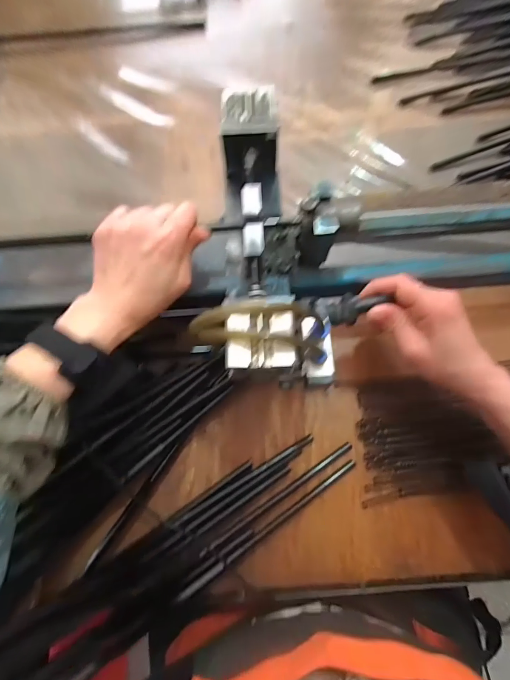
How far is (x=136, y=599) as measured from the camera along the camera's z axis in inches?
12.39

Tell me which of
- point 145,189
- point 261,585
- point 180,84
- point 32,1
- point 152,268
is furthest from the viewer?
point 32,1

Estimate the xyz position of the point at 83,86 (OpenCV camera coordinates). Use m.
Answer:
(-0.273, -0.404, 0.540)

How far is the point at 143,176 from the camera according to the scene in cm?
48.1

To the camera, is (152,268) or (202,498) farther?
(202,498)

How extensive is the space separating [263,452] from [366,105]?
517 mm

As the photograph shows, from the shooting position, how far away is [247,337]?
0.835 ft

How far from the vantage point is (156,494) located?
0.370m

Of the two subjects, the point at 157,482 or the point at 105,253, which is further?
the point at 157,482

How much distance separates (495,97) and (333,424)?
52.8 cm

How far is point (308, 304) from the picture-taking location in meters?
0.301

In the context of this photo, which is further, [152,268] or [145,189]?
[145,189]

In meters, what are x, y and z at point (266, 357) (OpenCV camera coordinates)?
(0.008, 0.013, 0.253)

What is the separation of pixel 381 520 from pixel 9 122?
2.495 ft

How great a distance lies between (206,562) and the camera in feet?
1.072

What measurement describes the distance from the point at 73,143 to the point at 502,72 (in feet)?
2.150

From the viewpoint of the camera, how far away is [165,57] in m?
0.553

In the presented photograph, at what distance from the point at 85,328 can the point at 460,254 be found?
0.450 m

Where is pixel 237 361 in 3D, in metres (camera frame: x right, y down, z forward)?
(-0.013, 0.016, 0.251)

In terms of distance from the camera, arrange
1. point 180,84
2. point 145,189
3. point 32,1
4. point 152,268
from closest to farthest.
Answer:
point 152,268 < point 145,189 < point 180,84 < point 32,1

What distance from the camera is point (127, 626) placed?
0.310 meters

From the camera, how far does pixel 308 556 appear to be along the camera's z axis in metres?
0.355

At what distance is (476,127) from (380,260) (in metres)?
0.253
